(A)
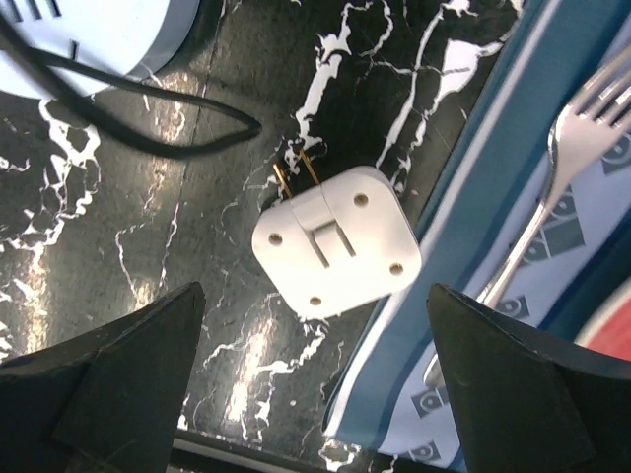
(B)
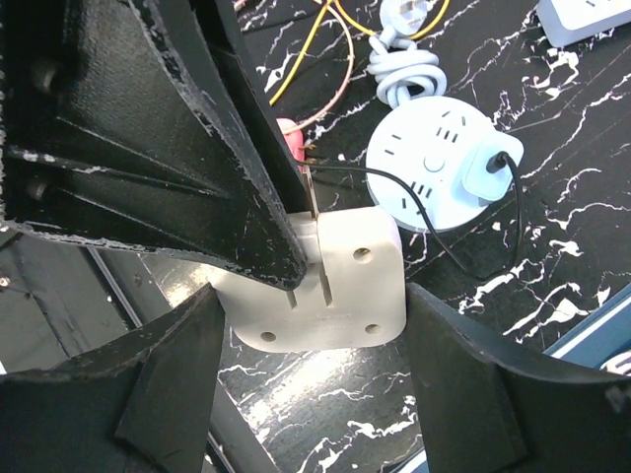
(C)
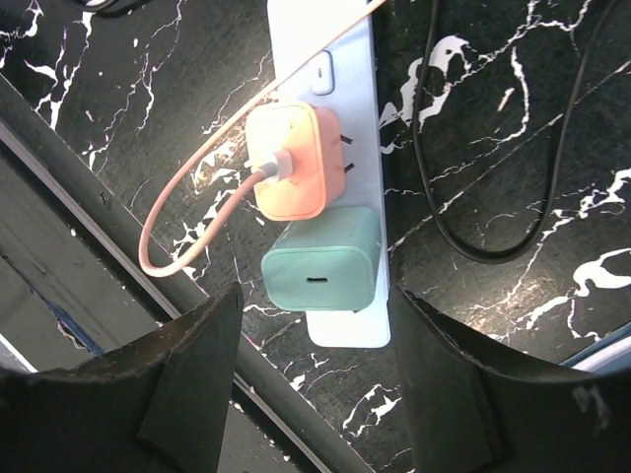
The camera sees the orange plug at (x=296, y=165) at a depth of 13.8 cm.
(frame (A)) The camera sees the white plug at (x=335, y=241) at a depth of 16.4 cm.
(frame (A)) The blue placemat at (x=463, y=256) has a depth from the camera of 17.8 cm.
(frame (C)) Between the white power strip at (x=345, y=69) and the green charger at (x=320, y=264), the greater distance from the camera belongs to the white power strip.
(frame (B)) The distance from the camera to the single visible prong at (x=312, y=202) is 12.4 cm.
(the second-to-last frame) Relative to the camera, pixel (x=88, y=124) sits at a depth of 8.1 cm.
